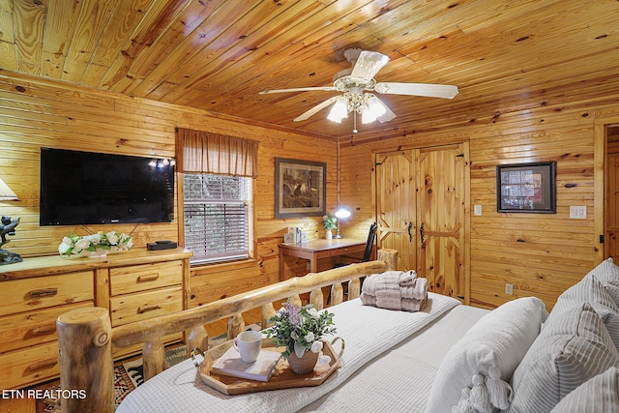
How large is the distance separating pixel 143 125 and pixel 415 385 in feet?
10.8

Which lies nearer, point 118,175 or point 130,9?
point 130,9

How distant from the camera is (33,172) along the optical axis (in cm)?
269

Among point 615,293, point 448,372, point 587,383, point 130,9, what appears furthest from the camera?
point 130,9

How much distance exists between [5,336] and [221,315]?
181 cm

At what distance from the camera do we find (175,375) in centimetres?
127

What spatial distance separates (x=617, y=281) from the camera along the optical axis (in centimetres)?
155

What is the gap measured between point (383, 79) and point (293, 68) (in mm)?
819

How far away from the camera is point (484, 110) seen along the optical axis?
145 inches

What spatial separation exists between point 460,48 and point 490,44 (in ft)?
0.61

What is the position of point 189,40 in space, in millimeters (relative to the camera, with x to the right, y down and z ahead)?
(-779, -1076, 2059)

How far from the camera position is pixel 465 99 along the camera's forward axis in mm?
3322

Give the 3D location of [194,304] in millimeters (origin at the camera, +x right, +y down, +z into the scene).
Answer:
(-1296, 1105, 3600)

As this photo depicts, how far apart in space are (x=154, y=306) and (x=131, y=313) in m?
0.19

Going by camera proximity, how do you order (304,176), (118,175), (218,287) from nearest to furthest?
(118,175), (218,287), (304,176)

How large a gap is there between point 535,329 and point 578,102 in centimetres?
303

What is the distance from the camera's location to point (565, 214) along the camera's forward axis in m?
3.30

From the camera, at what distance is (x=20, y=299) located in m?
2.25

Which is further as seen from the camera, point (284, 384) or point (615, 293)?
point (615, 293)

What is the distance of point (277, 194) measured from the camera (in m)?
4.45

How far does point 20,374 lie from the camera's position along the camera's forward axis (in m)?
2.27

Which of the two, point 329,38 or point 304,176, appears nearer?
point 329,38

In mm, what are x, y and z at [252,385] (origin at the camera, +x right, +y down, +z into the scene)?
(-210, 665, 1183)
